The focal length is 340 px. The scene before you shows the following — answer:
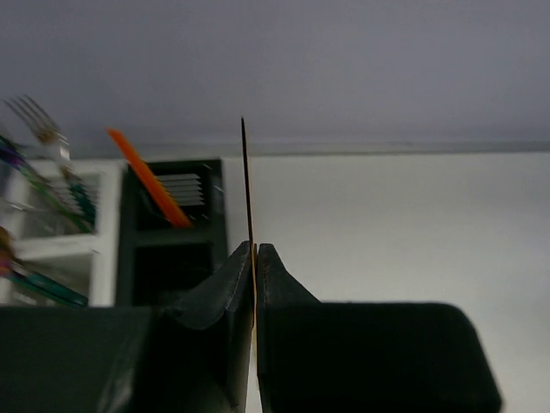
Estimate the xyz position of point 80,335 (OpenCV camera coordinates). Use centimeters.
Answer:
(-1.9, 1.2, 3.2)

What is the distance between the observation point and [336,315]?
33 mm

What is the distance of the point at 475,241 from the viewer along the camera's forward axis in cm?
52.0

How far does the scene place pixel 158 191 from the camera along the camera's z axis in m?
0.377

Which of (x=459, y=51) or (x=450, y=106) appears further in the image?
(x=450, y=106)

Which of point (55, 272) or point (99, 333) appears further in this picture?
point (55, 272)

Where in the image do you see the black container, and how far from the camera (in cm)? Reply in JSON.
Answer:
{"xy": [171, 249], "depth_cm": 34.5}

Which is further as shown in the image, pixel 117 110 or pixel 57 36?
pixel 117 110

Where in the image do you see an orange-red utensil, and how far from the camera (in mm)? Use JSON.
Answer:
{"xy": [148, 179], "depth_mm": 366}

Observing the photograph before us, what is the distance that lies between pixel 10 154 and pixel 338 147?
45.1 centimetres

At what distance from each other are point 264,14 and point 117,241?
29.6 cm

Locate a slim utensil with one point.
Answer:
[246,171]

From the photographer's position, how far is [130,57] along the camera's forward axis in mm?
417

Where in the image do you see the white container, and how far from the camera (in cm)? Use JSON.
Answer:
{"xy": [101, 233], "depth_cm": 33.2}

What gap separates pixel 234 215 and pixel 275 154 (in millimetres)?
131

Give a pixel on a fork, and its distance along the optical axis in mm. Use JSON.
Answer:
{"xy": [35, 118], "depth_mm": 328}

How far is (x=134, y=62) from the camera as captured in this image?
1.391ft

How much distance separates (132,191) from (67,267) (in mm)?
102

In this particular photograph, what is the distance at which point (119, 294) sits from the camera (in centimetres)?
30.8

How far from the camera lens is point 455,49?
45.2 centimetres

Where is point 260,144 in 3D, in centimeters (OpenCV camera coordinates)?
(-2.4, -10.4, 57.3)

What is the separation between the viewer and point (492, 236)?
1.731ft
